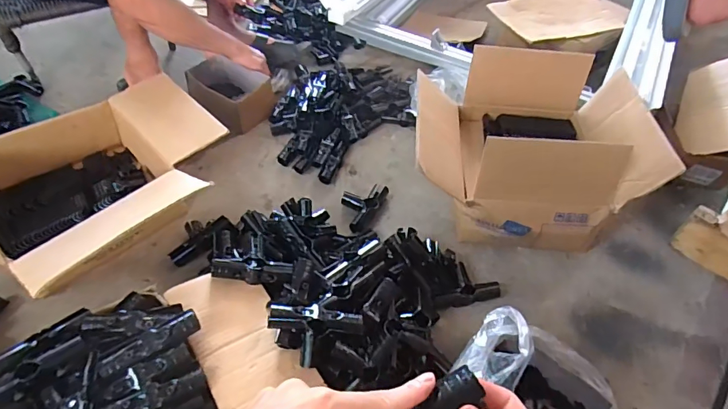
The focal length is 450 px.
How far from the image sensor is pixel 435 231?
3.159ft

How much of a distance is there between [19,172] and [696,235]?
133.3 centimetres

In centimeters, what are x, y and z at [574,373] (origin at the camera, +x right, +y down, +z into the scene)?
(33.8, 27.3, 73.0)

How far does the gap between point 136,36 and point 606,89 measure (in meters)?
1.114

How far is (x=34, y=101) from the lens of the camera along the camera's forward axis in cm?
119.4

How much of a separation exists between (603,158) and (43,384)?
0.948 m

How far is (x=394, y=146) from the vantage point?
1.186m

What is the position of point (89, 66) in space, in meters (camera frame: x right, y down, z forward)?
(-0.851, -0.428, 1.403)

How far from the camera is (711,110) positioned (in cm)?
113.5

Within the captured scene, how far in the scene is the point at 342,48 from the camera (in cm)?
145.5

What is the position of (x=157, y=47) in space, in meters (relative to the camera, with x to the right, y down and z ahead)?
(-0.632, -0.481, 1.385)

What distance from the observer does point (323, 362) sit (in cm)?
63.8

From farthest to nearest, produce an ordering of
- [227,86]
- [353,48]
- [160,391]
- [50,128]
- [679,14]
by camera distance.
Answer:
[353,48] → [227,86] → [50,128] → [679,14] → [160,391]

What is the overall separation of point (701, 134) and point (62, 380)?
1.404 m

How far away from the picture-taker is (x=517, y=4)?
57.86 inches

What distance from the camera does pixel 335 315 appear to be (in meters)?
0.650

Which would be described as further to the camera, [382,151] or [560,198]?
[382,151]

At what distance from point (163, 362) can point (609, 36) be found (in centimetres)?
139.2

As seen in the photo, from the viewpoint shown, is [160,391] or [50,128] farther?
[50,128]

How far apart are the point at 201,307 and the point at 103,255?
1.088 feet

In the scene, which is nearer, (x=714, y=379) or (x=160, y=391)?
(x=160, y=391)

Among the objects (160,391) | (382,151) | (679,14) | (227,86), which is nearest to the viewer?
(160,391)

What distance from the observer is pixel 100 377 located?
0.586 meters
